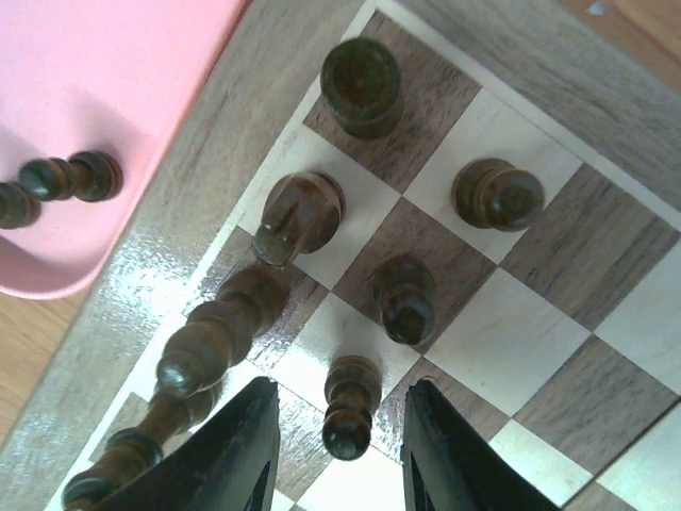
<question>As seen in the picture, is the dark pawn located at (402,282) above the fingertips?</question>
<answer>Yes.</answer>
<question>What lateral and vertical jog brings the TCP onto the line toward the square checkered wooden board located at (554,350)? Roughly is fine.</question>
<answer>Roughly 5 cm right and 0 cm up.</answer>
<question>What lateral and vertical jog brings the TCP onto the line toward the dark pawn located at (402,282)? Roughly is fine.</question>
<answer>Roughly 1 cm right and 3 cm up.</answer>
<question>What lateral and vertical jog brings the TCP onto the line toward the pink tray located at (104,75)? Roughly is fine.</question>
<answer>Roughly 7 cm left and 7 cm up.</answer>
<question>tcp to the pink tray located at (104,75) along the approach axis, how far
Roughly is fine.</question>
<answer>Approximately 6 cm.</answer>
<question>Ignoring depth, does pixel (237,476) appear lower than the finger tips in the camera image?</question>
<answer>Yes.</answer>
